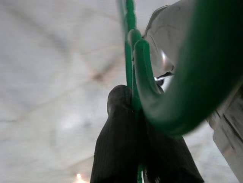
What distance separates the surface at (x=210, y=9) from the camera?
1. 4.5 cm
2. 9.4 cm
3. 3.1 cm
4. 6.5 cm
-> 4.
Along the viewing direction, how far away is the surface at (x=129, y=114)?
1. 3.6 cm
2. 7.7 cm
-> 2.
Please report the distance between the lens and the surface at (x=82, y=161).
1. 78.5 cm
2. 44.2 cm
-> 1.
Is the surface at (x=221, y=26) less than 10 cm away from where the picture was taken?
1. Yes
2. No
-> 1.
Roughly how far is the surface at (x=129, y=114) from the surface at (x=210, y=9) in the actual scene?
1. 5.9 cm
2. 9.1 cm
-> 1.
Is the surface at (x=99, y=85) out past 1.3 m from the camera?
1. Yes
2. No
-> 2.
